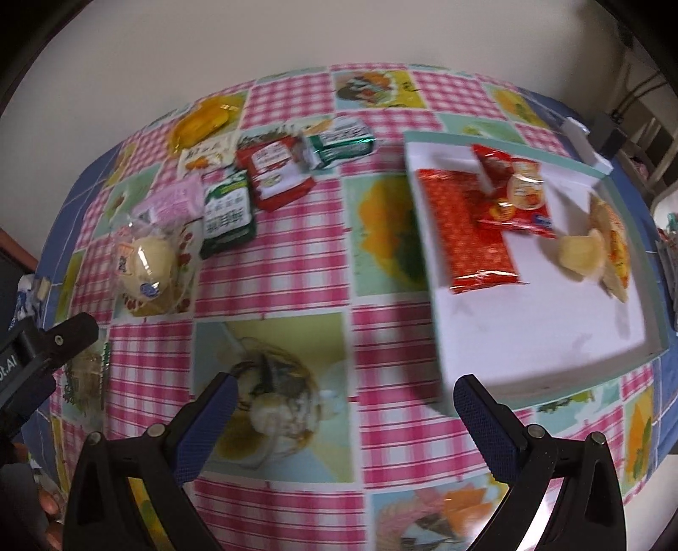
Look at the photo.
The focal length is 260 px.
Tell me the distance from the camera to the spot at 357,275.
The spot at 357,275 sits about 18.5cm away.
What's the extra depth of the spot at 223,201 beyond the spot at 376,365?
My estimate is 2.8cm.
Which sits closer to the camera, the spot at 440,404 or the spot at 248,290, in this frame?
The nearer one is the spot at 440,404.
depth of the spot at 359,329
The depth is 17.2cm.
